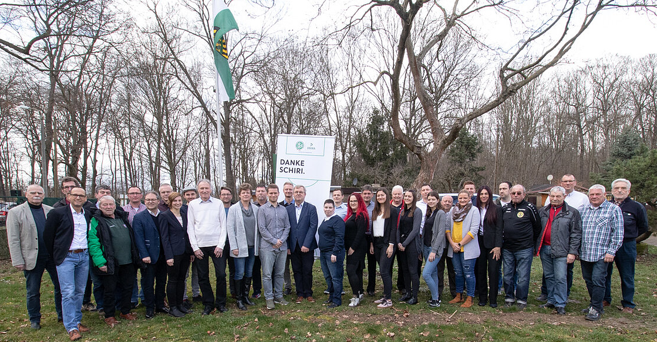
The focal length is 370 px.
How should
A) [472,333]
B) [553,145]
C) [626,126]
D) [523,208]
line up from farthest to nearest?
[553,145]
[626,126]
[523,208]
[472,333]

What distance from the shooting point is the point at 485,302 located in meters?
5.75

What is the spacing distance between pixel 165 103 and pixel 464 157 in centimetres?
2102

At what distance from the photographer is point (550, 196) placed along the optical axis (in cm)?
565

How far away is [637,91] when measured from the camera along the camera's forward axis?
3174 centimetres

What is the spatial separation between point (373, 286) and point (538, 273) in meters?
4.10

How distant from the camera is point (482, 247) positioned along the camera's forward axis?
5780mm

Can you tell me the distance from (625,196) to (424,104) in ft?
21.1

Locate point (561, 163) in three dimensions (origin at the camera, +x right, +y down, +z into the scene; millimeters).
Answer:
(21438, -728, 34431)

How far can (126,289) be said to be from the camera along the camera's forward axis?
17.1 feet

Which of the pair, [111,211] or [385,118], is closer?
[111,211]

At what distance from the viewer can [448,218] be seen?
5.83 meters

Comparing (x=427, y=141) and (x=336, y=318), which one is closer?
(x=336, y=318)

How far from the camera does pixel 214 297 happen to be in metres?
5.87

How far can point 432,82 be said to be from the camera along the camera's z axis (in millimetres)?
24977

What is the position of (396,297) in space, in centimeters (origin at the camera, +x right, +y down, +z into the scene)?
(114, 214, 632)

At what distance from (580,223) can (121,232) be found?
647 cm

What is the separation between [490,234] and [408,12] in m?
6.20

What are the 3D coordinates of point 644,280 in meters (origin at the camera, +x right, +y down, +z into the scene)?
(6.41, 2.22, 7.59)

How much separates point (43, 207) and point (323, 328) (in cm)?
421

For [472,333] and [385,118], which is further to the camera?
[385,118]

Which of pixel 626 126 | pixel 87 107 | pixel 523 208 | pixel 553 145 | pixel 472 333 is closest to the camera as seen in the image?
pixel 472 333

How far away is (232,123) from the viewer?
26.8m
